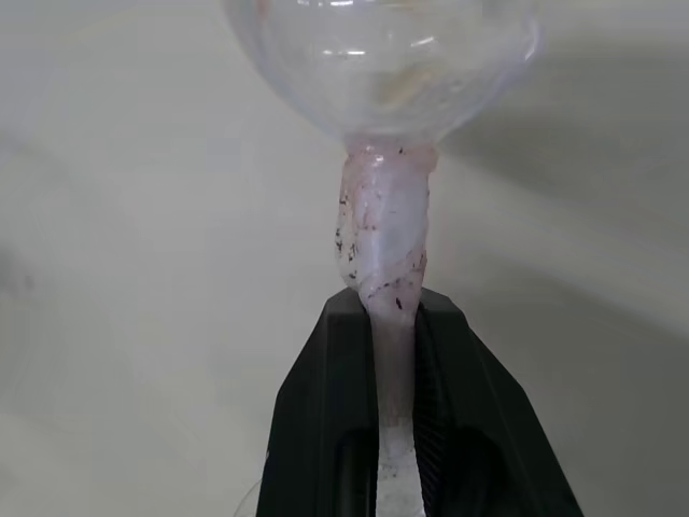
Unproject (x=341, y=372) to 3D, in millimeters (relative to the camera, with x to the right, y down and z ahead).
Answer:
(1, 17, 65)

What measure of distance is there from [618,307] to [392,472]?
67 millimetres

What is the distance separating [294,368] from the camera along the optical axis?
2.72 inches

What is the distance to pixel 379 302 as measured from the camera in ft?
0.249

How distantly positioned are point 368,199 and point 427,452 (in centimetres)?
4.5

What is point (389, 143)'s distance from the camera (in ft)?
0.250

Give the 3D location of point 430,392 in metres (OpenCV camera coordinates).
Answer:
(0.015, 0.022, 0.069)

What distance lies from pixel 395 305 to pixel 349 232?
17 mm

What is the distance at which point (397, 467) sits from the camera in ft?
0.271

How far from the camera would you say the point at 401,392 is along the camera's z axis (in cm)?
7.8

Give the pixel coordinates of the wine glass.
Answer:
(381, 65)

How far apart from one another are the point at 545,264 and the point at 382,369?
0.165 feet

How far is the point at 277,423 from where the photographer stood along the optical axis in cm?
6.3

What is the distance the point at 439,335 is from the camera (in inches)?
2.83

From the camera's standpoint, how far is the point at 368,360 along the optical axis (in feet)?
0.221
